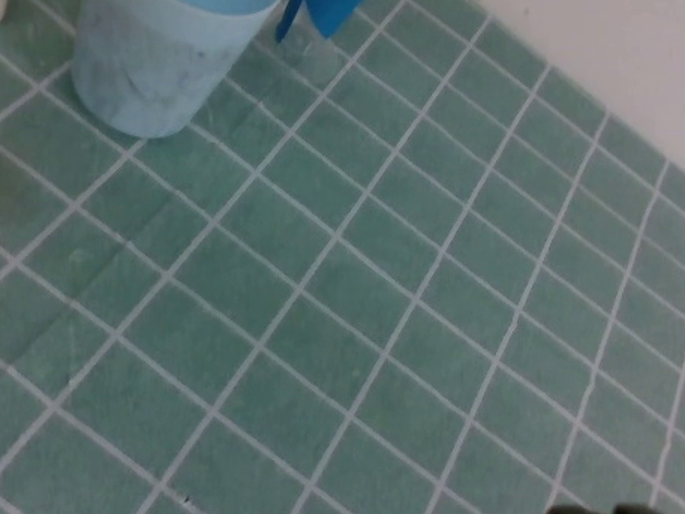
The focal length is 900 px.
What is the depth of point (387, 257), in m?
0.44
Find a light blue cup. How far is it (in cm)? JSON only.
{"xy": [168, 18], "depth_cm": 34.1}
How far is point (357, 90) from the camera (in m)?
0.49
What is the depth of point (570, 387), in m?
0.45
